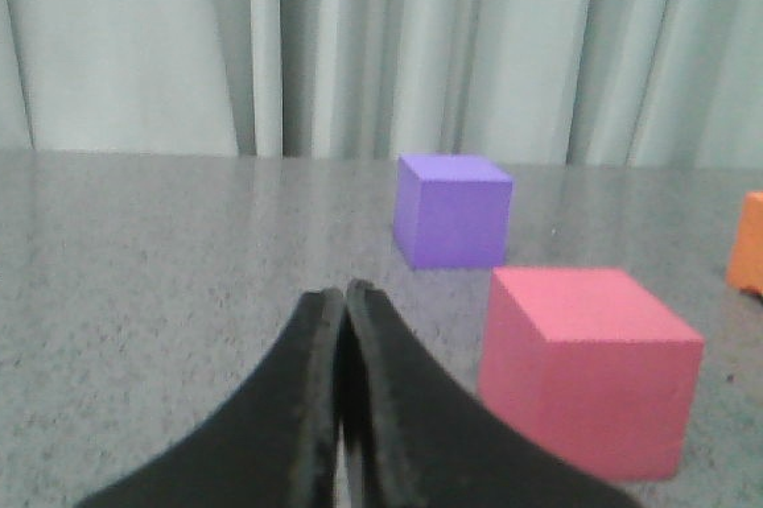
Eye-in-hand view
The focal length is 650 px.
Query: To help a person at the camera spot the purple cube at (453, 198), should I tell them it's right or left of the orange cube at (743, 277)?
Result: left
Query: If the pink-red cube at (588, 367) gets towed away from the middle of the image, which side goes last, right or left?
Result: left
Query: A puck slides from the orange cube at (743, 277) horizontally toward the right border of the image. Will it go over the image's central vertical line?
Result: no
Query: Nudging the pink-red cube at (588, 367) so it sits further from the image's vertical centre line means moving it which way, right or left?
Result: right
